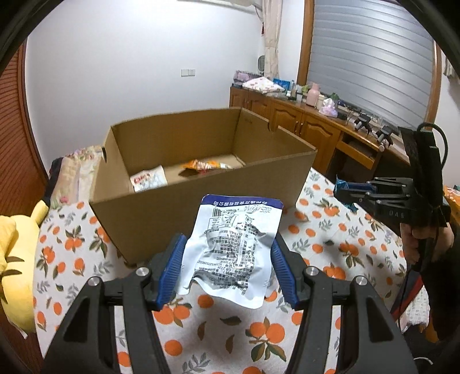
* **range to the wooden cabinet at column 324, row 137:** 47.3 inches
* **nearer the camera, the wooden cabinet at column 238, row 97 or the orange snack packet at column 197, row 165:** the orange snack packet
